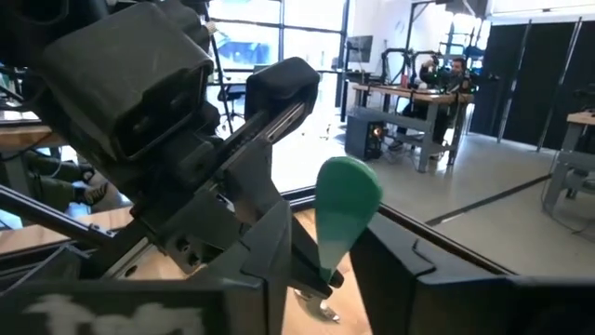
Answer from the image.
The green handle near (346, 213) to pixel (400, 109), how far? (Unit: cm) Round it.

387

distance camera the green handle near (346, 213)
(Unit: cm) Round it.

8

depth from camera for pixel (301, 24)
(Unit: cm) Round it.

497

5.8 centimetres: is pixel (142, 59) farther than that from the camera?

Yes

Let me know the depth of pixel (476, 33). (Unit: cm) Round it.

438

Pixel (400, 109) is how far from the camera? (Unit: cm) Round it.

368

